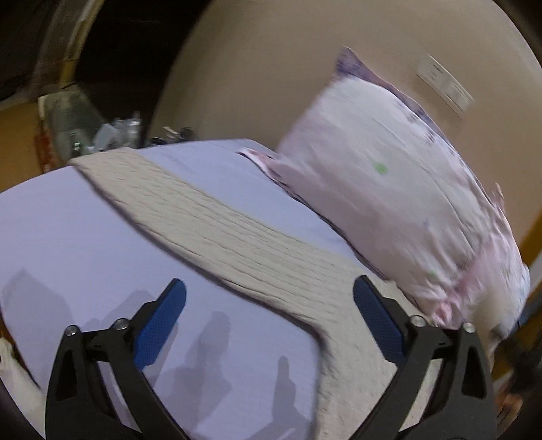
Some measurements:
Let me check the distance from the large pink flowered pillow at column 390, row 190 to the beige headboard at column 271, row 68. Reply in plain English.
The large pink flowered pillow at column 390, row 190 and the beige headboard at column 271, row 68 sit about 16.7 in from each other.
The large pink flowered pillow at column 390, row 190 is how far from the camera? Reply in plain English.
Along the camera's viewing axis, the large pink flowered pillow at column 390, row 190 is 11.9 in out.
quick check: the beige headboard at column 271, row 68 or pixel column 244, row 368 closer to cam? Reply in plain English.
In the comparison between the beige headboard at column 271, row 68 and pixel column 244, row 368, the closer to the camera is pixel column 244, row 368.
